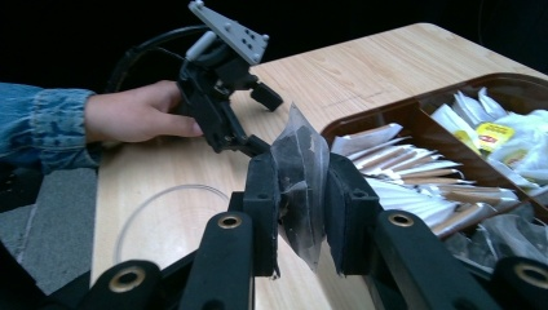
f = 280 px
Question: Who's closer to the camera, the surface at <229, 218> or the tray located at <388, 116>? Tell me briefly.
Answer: Looks like the surface at <229, 218>.

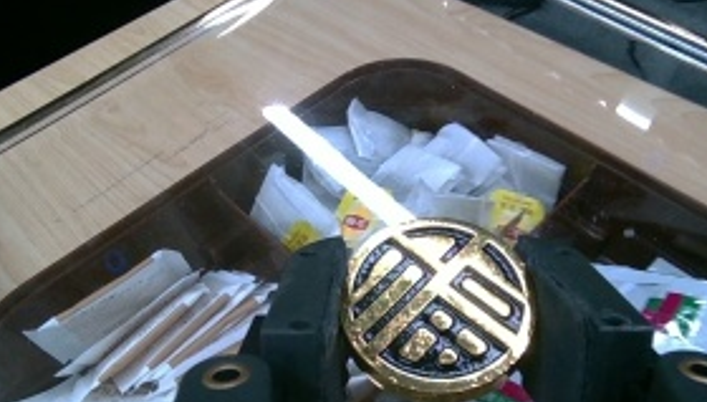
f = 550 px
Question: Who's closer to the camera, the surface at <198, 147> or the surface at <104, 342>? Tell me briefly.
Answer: Looks like the surface at <104, 342>.

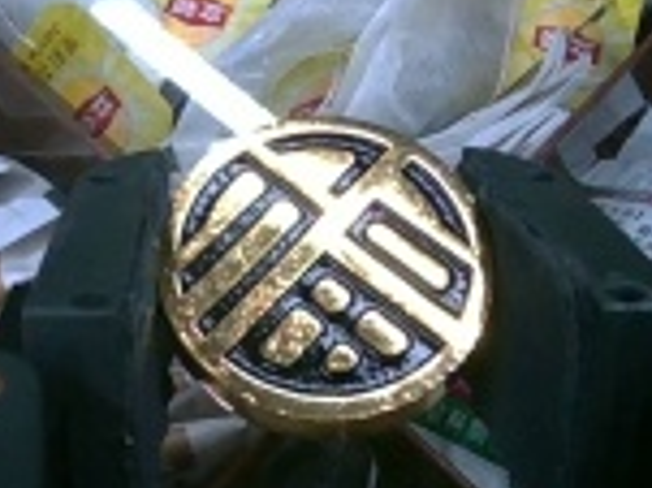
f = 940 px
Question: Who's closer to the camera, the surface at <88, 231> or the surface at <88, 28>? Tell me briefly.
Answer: Looks like the surface at <88, 231>.

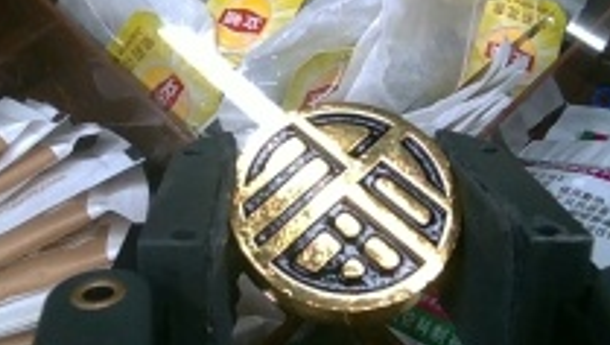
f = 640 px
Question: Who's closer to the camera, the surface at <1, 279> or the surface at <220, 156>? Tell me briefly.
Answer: Looks like the surface at <220, 156>.

